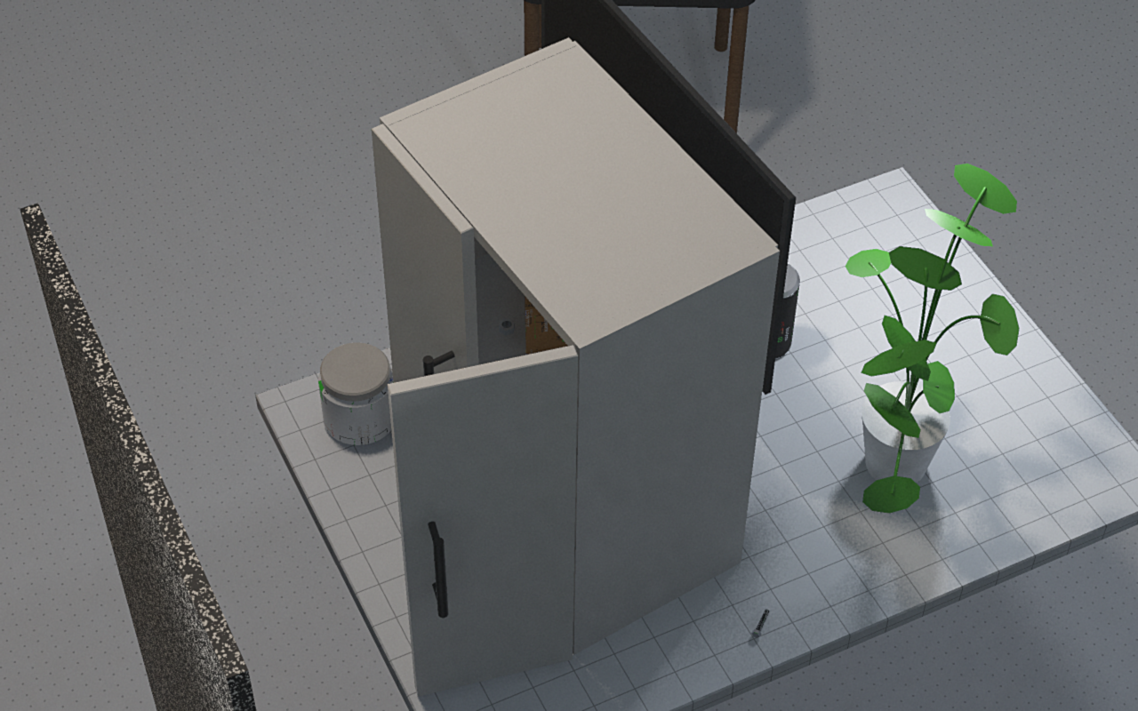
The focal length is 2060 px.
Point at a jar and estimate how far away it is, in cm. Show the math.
Location: (356, 393)
Opposite edges: (355, 342), (355, 444)
Apparent size = 444 - 342 = 102 px
Actual size ≈ 12.3 cm
Depth = focal length * actual size / apparent size = 2060 * 12.3 / 102 = 248.4 cm
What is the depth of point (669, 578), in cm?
230.4
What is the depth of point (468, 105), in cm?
211.8
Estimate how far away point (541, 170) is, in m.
2.057
